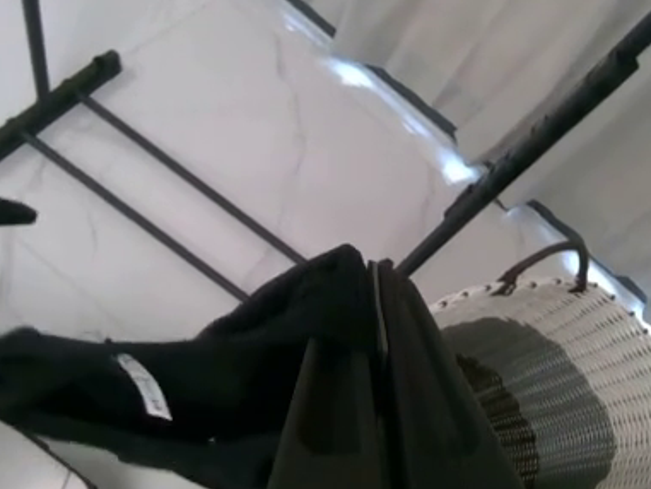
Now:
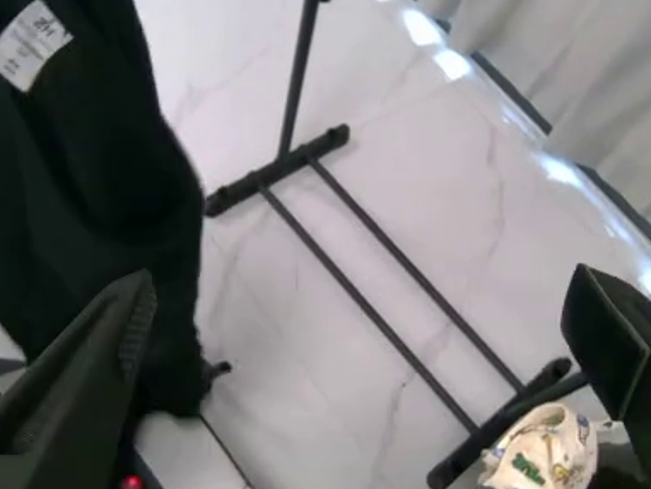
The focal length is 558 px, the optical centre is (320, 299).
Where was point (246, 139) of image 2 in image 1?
out of view
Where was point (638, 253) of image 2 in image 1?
[436, 146]
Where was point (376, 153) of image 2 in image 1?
[157, 78]
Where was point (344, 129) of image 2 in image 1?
[112, 56]
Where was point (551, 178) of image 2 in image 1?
[345, 83]
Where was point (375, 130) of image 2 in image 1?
[150, 54]
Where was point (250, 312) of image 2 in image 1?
[45, 280]
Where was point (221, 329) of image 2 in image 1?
[13, 306]
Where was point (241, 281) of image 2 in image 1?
[26, 247]
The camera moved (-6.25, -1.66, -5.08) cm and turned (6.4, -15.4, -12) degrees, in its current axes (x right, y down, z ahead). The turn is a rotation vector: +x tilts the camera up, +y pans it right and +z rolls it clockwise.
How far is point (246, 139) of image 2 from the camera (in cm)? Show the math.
Match in image 1: out of view, so can't triangulate
Depth ≈ 128.7 cm
